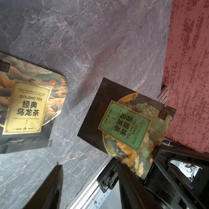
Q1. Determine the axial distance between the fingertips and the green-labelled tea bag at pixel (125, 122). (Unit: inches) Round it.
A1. 2 inches

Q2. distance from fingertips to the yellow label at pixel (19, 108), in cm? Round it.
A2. 9 centimeters

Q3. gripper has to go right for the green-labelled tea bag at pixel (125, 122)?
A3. Yes

